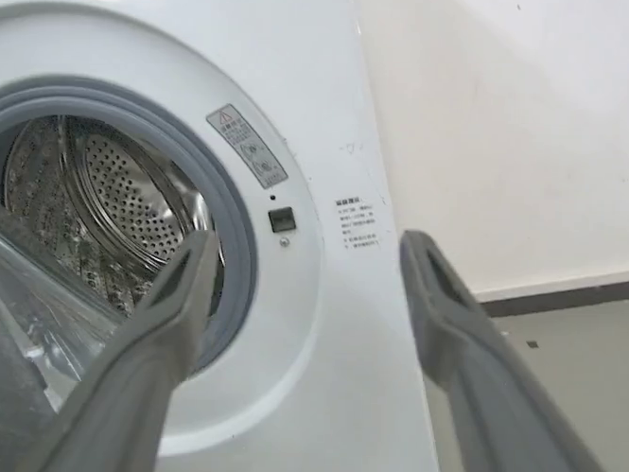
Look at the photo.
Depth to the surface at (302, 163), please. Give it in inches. approx. 15.1 in
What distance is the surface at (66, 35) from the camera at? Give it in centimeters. approx. 37.8 cm
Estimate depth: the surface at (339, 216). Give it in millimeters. approx. 399 mm
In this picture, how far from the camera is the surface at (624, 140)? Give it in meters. approx. 0.827 m
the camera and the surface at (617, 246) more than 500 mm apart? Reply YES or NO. YES
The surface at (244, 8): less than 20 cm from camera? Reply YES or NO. NO
